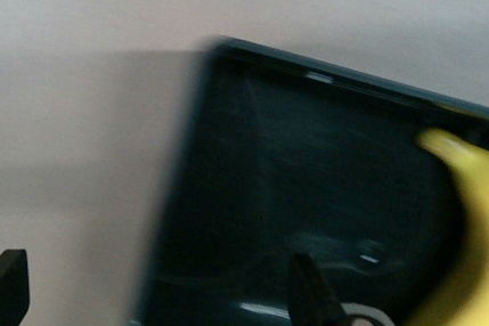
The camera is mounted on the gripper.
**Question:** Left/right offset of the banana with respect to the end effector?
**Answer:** right 19.8 cm

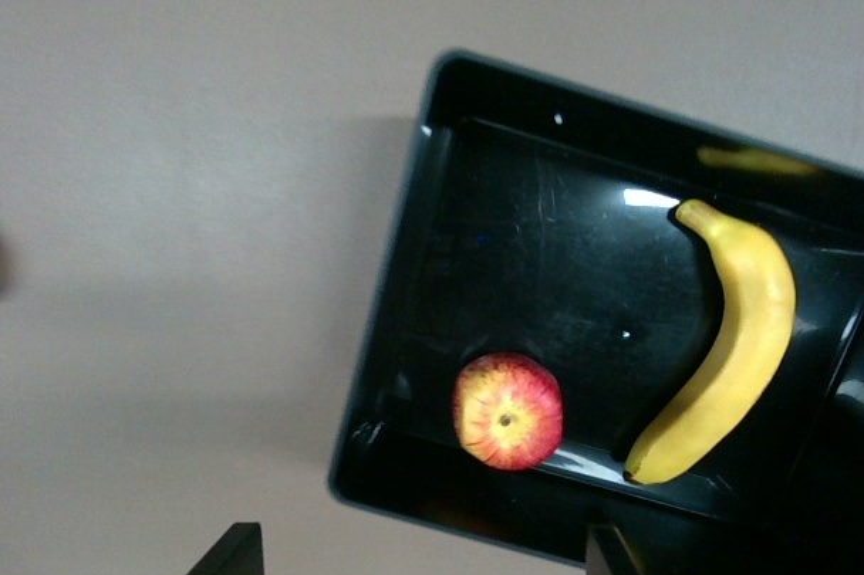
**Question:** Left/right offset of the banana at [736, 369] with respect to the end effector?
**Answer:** right 18.2 cm

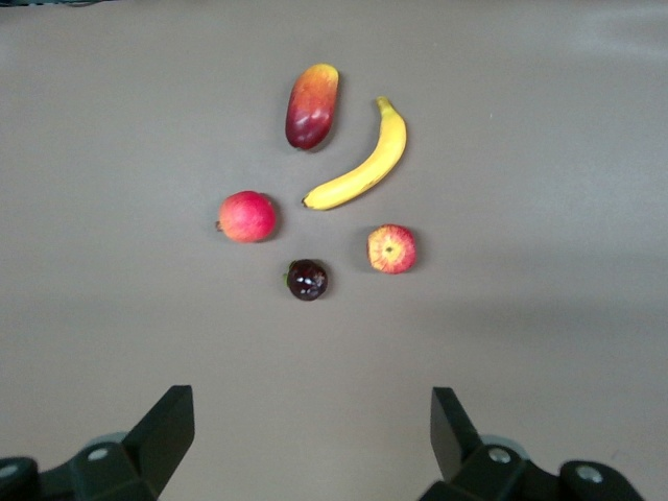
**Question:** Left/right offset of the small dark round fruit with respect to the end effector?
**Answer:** left 3.3 cm

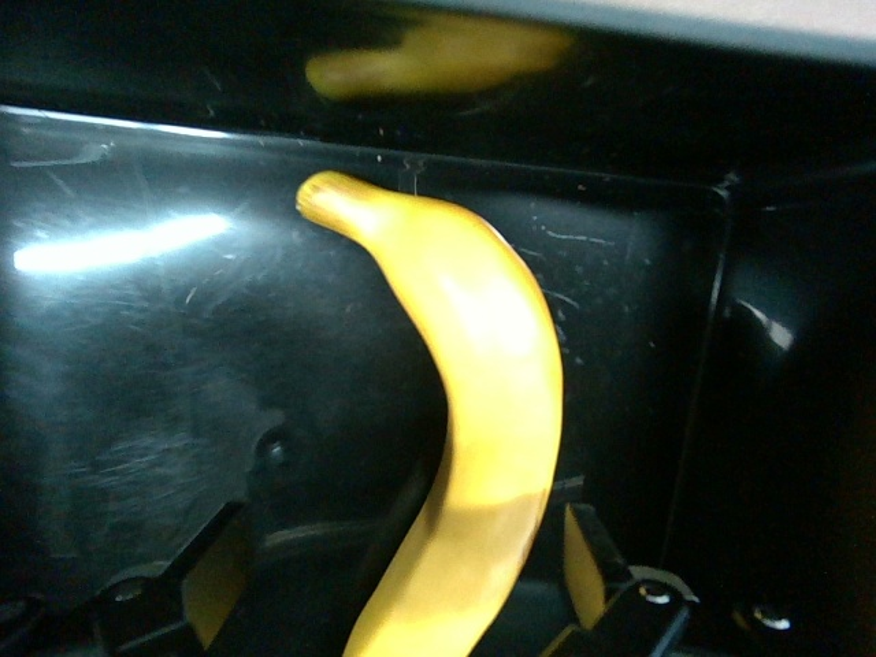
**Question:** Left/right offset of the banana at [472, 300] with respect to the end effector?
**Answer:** right 1.9 cm

